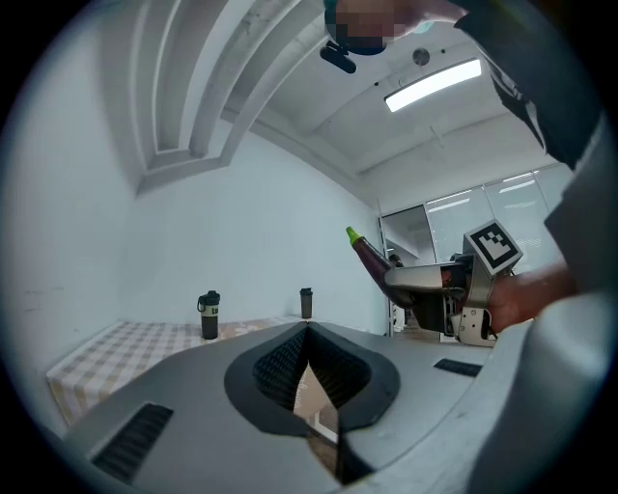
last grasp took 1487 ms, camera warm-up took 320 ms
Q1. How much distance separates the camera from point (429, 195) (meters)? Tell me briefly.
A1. Point (429, 195) appears at a camera distance of 2.06 m.

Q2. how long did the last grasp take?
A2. the last grasp took 1487 ms.

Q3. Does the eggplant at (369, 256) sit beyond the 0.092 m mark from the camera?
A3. yes

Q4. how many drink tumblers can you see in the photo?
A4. there are two tumblers.

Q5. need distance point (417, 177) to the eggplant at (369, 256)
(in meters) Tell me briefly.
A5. The distance separating point (417, 177) and the eggplant at (369, 256) is roughly 3.08 m.

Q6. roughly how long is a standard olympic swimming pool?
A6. 50 metres

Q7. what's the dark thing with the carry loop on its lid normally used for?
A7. it's normally used for carrying and drinking beverages.

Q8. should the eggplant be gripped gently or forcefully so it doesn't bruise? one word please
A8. gently

